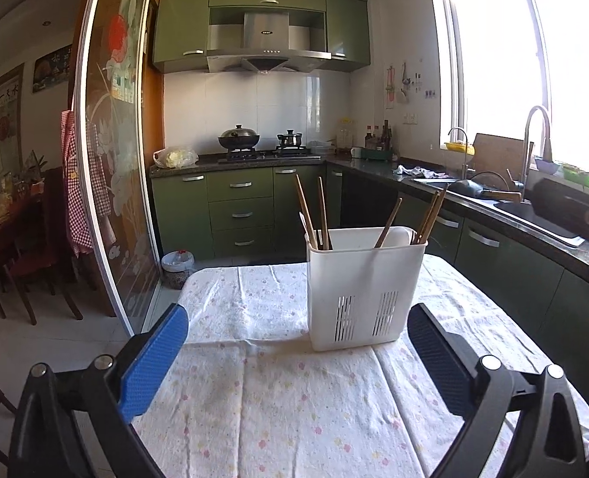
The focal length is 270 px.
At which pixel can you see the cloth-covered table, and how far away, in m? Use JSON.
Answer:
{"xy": [282, 417], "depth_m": 0.252}

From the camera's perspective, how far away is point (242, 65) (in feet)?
6.194

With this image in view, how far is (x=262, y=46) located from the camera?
1.708m

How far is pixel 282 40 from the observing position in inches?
67.81

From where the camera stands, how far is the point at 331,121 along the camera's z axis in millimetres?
2403

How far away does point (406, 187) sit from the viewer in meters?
1.079

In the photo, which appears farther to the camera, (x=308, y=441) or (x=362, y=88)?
(x=362, y=88)

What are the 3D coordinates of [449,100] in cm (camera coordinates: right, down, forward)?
(101.9, -91.1, 137.5)

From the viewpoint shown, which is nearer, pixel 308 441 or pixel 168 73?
pixel 308 441

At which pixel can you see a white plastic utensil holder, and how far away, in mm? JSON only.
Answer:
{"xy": [363, 291], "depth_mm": 312}

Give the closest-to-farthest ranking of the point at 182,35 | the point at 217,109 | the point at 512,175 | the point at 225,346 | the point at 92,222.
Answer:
the point at 225,346 → the point at 92,222 → the point at 512,175 → the point at 182,35 → the point at 217,109

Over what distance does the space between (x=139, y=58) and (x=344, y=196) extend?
1.706 metres

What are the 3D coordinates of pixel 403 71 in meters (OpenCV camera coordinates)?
(0.826, -1.276, 1.623)

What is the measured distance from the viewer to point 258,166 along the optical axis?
1.836 meters

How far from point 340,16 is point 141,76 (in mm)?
1666

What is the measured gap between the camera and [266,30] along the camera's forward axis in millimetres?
1658

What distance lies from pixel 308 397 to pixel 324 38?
236.5cm

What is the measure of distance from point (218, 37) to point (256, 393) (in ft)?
8.505

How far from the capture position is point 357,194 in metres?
1.532
